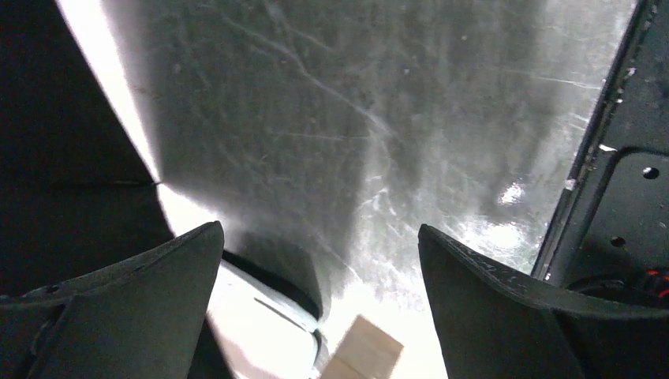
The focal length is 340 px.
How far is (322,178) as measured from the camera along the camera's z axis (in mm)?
324

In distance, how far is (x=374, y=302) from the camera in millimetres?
320

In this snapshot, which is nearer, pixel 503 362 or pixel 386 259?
pixel 503 362

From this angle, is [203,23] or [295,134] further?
[203,23]

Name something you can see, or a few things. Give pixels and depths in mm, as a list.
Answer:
- black rail (624, 197): 182 mm

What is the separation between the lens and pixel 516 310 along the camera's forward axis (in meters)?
0.070

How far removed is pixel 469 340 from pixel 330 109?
238mm

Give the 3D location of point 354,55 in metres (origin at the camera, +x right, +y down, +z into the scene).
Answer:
(0.017, -0.109, 0.273)

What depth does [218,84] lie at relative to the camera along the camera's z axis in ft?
1.271

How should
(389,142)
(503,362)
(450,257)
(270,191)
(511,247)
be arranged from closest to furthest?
(503,362)
(450,257)
(511,247)
(389,142)
(270,191)

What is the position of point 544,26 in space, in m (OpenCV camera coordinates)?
(0.122, -0.095, 0.194)

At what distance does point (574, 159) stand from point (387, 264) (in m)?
0.161

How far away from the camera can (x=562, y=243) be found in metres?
0.212

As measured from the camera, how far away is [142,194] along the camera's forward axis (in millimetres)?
509

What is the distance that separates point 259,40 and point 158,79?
21.6cm

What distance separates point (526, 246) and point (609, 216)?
0.169 feet

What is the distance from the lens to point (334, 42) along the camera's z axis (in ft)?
0.924

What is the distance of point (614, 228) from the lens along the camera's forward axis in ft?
0.619
